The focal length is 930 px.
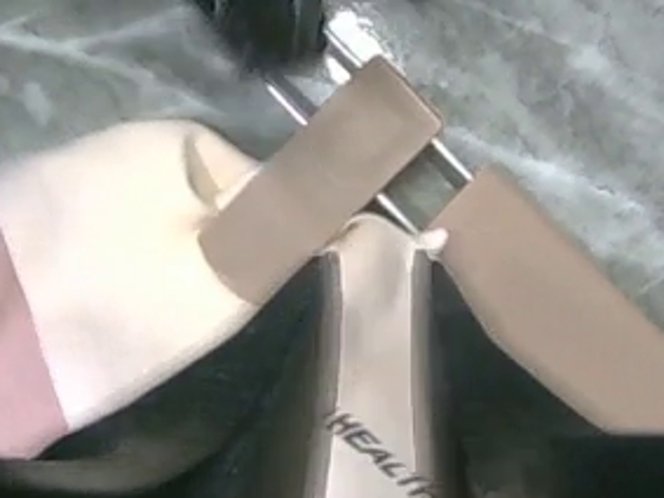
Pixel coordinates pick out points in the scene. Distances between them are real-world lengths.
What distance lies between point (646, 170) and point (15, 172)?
13.9 cm

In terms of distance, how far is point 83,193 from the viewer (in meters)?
0.195

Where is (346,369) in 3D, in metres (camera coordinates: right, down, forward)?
(0.003, 0.024, 0.188)

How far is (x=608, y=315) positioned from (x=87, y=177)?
0.111 metres

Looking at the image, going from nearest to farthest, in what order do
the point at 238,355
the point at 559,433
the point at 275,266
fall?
the point at 559,433, the point at 238,355, the point at 275,266

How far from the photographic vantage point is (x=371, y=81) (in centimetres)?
18.3

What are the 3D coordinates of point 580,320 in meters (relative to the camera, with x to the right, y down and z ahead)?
(0.050, 0.014, 0.185)

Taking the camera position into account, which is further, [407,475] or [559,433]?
[407,475]

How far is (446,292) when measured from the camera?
0.128 m

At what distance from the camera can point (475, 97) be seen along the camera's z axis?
204 mm

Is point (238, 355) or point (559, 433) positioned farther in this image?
point (238, 355)

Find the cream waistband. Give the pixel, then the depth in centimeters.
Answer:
[118,231], 19.7 centimeters

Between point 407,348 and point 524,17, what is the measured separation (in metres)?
0.079

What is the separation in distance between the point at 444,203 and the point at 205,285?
0.180 feet

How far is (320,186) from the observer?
0.619 ft

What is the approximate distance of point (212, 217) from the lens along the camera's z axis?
0.197m

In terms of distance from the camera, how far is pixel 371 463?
20.2 centimetres

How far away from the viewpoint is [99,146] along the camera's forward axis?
0.196m
